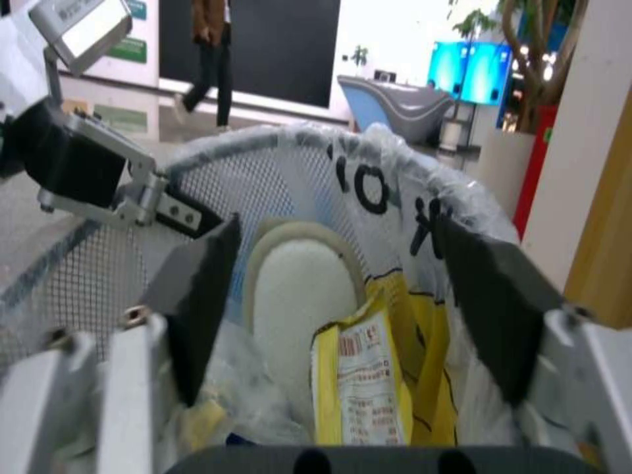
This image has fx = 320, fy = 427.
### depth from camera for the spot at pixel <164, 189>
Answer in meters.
Roughly 0.191 meters.

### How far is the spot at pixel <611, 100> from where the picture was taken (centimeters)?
Maybe 91.9 centimeters.

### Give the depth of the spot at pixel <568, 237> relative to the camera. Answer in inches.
I'd say 40.6 inches.

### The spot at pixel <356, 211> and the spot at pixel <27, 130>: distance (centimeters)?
Approximately 16.3 centimeters.

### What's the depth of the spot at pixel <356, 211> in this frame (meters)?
Roughly 0.190 meters.

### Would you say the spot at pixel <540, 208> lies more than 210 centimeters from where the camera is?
No

